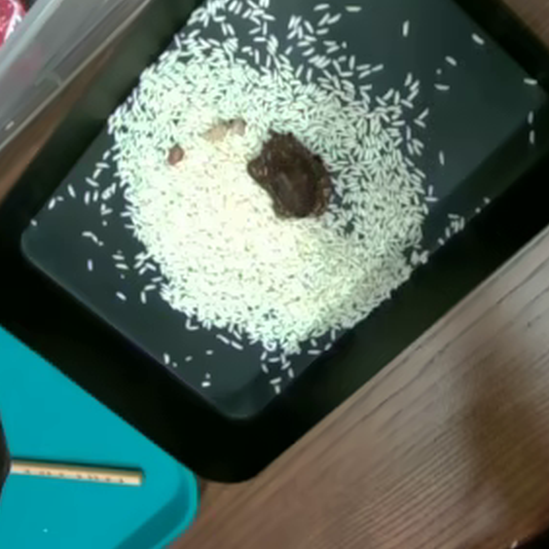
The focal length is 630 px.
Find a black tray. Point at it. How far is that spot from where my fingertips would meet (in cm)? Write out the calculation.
Where the fingertips would meet: pixel (302, 432), depth ≈ 9.5 cm
Black tray: pixel (224, 425), depth ≈ 36.6 cm
Ahead = object depth - fingertip depth = 36.6 - 9.5 = 27.1 cm
Right of the fingertips ≈ -4.6 cm
Down from the fingertips ≈ 9.6 cm
Total distance = sqrt(ahead^2 + right^2 + down^2) = sqrt(27.1^2 + (-4.6)^2 + 9.6^2) = 29.1 cm
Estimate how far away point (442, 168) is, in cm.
30.8
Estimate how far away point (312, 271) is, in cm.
33.2
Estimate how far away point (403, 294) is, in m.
0.331
